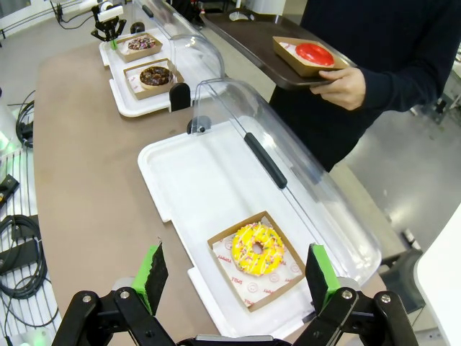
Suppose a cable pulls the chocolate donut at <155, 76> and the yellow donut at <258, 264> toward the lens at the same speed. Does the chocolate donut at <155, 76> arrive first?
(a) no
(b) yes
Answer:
(a)
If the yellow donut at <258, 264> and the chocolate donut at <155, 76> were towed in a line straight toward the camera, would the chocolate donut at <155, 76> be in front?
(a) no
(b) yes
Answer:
(a)
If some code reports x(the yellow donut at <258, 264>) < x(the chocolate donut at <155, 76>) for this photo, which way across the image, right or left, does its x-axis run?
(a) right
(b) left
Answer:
(b)
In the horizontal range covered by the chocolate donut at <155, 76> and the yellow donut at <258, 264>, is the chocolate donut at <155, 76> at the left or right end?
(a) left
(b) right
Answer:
(a)
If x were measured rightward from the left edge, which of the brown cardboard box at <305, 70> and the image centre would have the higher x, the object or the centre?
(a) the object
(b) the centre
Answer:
(a)
